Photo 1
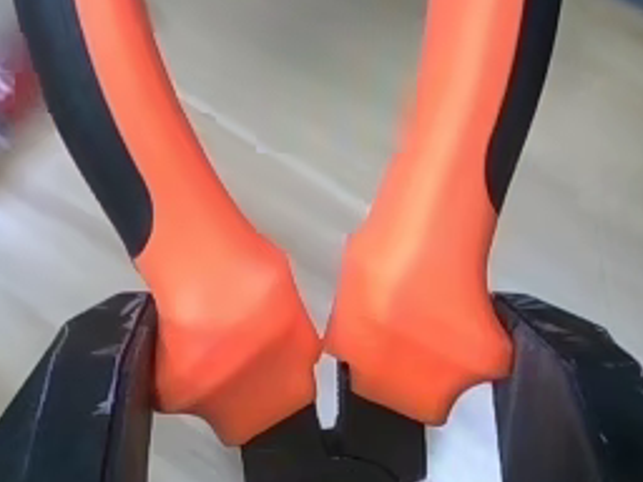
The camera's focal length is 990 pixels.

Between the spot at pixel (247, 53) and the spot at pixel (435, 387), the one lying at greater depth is the spot at pixel (247, 53).
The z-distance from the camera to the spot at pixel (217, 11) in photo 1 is 0.34 m.
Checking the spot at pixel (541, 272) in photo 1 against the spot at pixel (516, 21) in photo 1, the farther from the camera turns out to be the spot at pixel (541, 272) in photo 1.
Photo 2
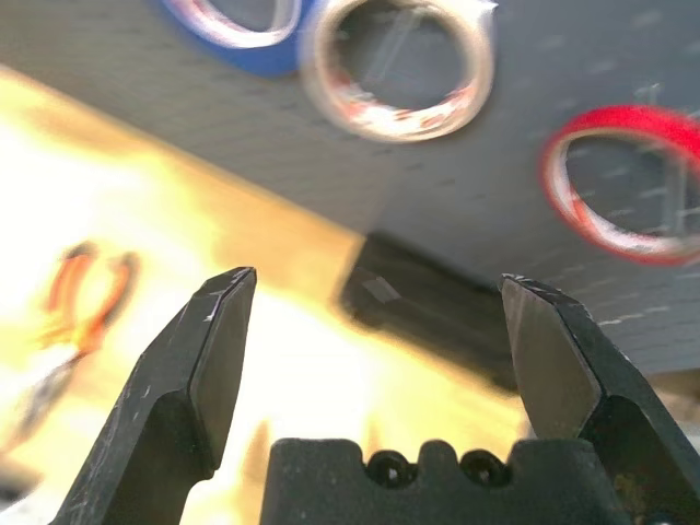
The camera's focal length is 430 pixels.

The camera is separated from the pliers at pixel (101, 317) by 0.37 m.
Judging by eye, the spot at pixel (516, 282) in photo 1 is 0.29 m from the camera.
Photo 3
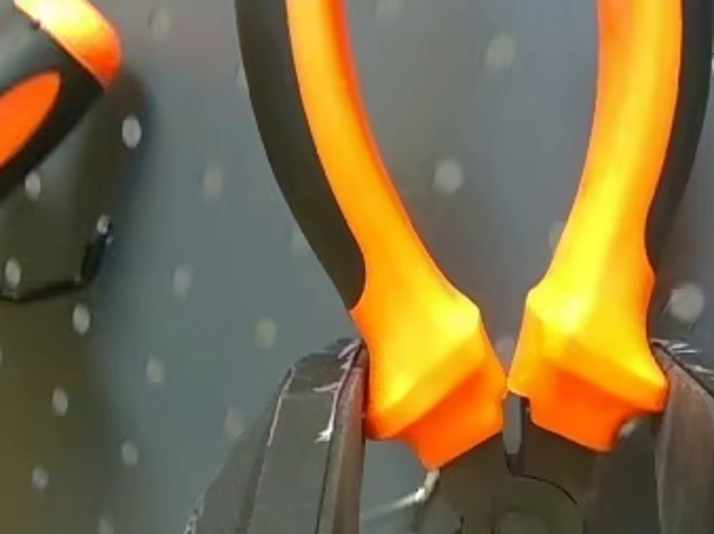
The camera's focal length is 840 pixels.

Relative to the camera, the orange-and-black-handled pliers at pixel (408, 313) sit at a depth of 0.11 m.
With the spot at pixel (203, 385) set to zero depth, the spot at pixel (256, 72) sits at -0.10 m.
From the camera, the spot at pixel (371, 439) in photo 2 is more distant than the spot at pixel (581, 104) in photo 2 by 0.17 m.
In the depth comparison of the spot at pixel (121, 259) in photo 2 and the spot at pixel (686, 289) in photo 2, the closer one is the spot at pixel (686, 289) in photo 2.
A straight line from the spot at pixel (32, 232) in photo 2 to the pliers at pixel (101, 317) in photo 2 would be 0.11 m long.
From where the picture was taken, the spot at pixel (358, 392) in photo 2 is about 0.39 m away.
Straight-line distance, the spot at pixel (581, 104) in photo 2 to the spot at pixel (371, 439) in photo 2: 0.30 m.
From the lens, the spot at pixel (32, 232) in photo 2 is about 0.38 m away.
